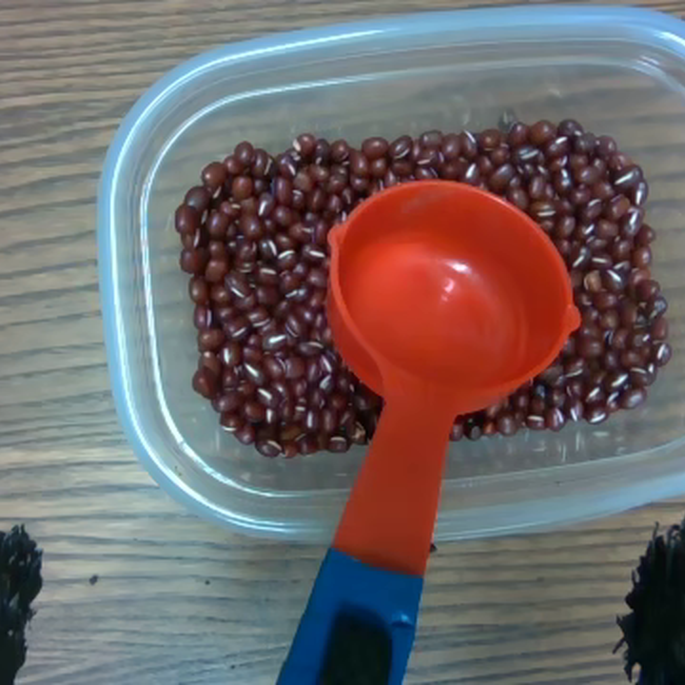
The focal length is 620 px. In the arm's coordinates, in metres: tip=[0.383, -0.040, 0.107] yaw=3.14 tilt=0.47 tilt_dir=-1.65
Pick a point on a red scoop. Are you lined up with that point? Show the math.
Red scoop: pixel (451, 314)
Going straight down, the gripper lands at: (335, 512)
Offset right in the picture: about 0.034 m
Offset up in the picture: about 0.046 m
Picture right, in the arm's axes = (cos(yaw), sin(yaw)) = (cos(3.14), sin(3.14)) = (-1.000, 0.002)
Picture up, in the arm's axes = (-sin(yaw), cos(yaw)) = (-0.002, -1.000)
Move = offset right * picture right + offset up * picture up = 0.034 * (-1.000, 0.002) + 0.046 * (-0.002, -1.000) = (-0.034, -0.046) m
Goal = tip + move = (0.383, -0.040) + (-0.034, -0.046) = (0.349, -0.086) m
Distance to move = sqrt((-0.034)^2 + (-0.046)^2) = 0.057 m
Lined up (within 0.02 m)? 0.057 >= 0.02, so no
